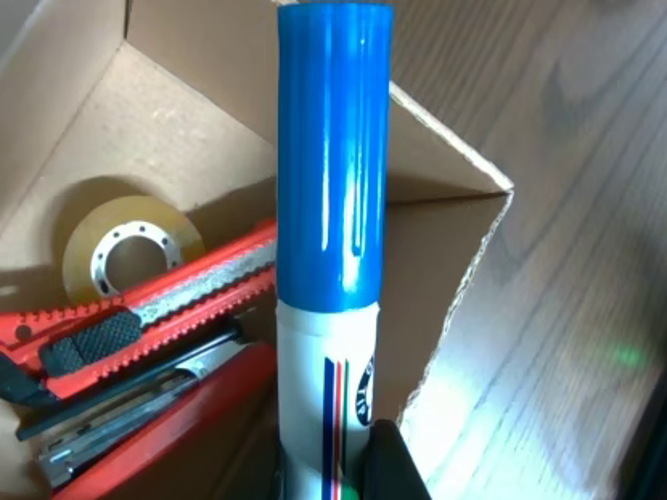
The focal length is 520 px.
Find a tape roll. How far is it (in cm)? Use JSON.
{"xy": [132, 217], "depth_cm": 20.4}
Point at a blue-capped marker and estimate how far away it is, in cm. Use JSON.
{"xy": [335, 34], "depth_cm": 6.5}
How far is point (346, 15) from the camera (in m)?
0.065
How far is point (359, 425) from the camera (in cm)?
7.8
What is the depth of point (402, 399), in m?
0.162
